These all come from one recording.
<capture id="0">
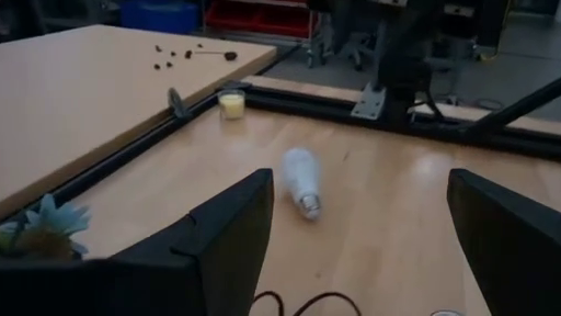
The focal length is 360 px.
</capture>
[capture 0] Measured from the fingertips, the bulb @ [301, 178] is 35.6 centimetres away.
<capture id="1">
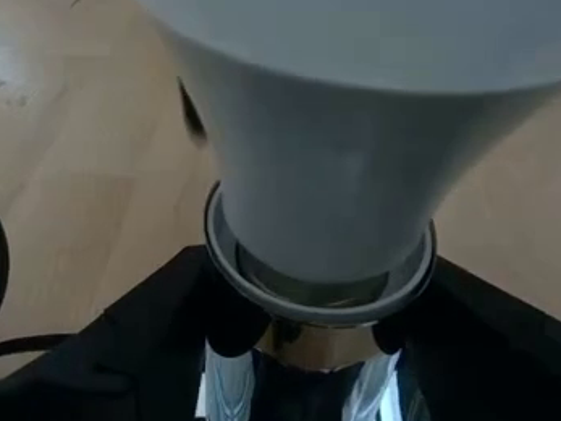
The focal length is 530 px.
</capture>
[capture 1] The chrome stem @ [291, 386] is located 2.3 centimetres from the end effector's fingertips.
